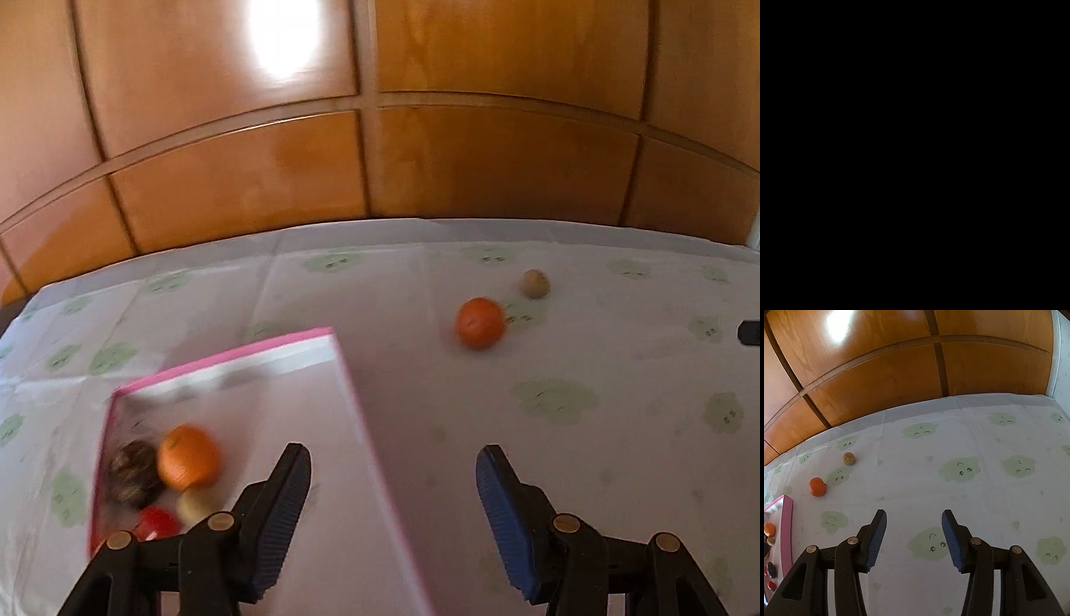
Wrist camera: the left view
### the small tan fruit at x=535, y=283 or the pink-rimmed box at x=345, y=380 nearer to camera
pink-rimmed box

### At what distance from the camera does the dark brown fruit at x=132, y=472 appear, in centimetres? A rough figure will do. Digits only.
17

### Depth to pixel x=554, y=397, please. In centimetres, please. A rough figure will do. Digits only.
23

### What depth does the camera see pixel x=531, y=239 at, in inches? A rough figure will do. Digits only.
16

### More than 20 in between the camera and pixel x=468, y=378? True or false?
false

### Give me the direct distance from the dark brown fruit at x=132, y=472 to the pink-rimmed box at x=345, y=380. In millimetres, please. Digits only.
153

